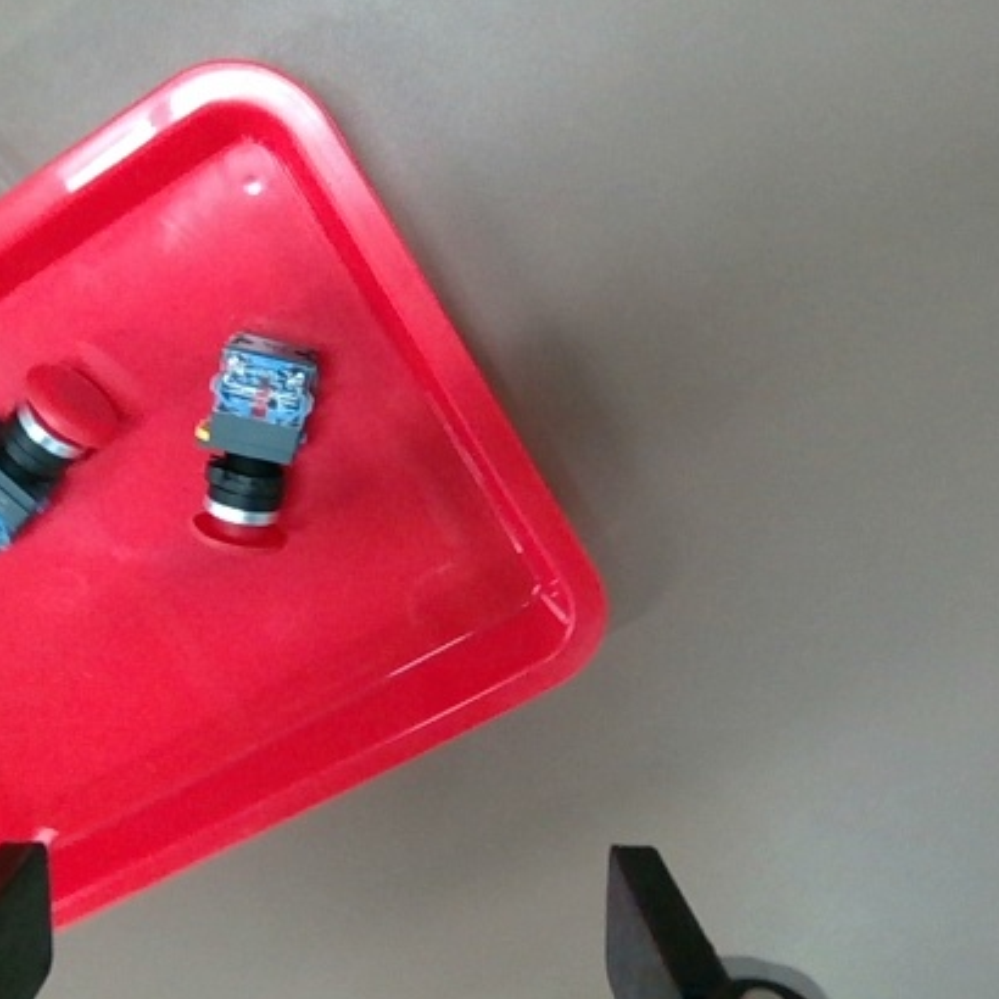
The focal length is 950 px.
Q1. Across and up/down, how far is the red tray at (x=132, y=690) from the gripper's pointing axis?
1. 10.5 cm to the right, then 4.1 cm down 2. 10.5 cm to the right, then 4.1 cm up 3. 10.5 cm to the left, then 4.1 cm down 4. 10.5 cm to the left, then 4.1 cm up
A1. 3

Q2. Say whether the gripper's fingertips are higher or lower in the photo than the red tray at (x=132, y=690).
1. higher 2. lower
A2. 2

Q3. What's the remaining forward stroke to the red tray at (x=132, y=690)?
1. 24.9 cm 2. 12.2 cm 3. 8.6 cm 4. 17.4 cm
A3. 1

